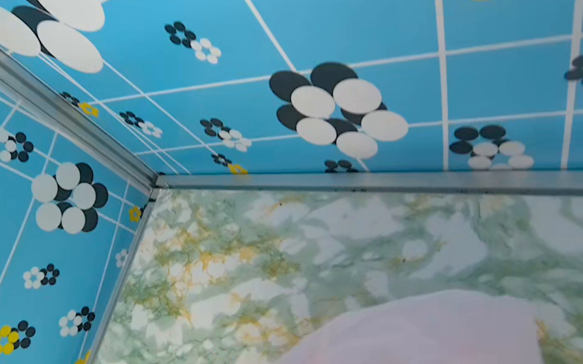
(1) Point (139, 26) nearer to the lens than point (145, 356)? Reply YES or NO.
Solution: YES
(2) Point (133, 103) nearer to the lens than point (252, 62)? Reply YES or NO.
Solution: NO
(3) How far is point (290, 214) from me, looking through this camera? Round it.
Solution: 61 centimetres
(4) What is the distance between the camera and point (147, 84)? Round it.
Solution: 57 centimetres
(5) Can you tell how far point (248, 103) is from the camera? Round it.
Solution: 55 centimetres
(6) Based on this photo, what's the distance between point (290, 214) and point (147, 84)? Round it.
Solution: 27 centimetres
